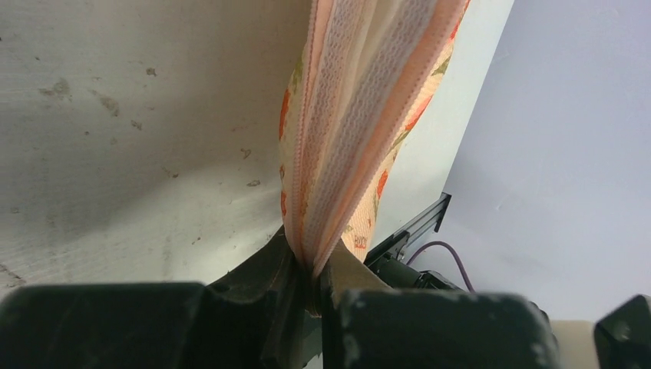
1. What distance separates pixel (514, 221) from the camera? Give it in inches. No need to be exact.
around 26 inches
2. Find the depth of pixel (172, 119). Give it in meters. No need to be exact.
around 0.15 meters
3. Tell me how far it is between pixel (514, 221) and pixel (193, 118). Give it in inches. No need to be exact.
around 26 inches
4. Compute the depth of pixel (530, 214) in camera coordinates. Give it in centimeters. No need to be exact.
around 63 centimeters
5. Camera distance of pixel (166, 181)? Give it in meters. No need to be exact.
around 0.16 meters
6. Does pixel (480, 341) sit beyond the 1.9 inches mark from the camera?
nope
